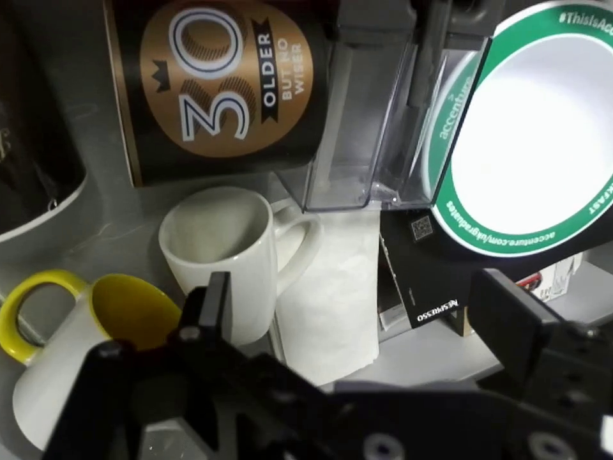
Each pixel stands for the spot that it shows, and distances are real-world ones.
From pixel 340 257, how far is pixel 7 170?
0.760 feet

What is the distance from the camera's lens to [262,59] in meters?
0.179

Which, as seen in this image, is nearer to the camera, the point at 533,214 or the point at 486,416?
the point at 486,416

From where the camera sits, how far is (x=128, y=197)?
27.4cm

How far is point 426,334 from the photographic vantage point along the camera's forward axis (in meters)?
0.446

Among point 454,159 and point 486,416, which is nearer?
point 486,416

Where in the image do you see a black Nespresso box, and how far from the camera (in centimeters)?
(432, 282), 37.5 centimeters

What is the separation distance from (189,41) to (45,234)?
0.175 metres

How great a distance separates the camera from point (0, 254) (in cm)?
26.3

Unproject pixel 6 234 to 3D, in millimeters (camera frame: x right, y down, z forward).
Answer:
(-128, 2, 174)

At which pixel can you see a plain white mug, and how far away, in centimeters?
[255, 294], 27.6 centimeters

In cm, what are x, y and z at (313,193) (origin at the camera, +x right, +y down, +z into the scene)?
(0.3, -2.0, 24.5)

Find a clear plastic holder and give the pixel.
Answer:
[349,128]

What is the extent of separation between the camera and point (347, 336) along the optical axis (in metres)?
0.395

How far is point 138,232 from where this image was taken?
290mm

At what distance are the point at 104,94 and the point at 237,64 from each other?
0.107 m

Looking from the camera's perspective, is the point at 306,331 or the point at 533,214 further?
the point at 306,331

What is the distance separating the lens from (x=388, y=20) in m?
0.202

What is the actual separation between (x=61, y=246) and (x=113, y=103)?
0.104m

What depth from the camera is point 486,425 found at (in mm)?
82
